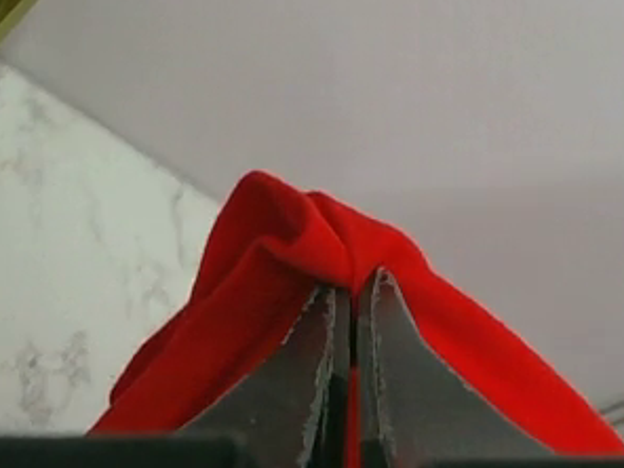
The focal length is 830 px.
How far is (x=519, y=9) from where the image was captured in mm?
686

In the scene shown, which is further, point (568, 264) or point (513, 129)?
point (568, 264)

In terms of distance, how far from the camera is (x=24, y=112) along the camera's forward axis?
782 mm

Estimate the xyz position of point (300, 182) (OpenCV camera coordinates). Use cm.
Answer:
(-1.1, -5.5, 87.6)

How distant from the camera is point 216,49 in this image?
75.5 cm

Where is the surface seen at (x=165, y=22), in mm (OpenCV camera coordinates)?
(-130, -190, 738)

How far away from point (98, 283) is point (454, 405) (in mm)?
702

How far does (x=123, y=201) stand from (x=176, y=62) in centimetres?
14.7

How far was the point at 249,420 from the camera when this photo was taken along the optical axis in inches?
3.29

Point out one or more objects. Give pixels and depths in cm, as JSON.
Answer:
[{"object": "red cloth", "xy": [310, 245], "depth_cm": 14.3}]

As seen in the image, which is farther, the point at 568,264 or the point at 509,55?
the point at 568,264

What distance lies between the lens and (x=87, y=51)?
0.774 metres

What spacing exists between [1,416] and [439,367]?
61.3 centimetres

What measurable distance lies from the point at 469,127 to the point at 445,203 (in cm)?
10.9

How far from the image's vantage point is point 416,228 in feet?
2.997

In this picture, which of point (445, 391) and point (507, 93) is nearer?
point (445, 391)

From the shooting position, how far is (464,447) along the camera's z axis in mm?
74

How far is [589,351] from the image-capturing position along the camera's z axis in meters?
1.052
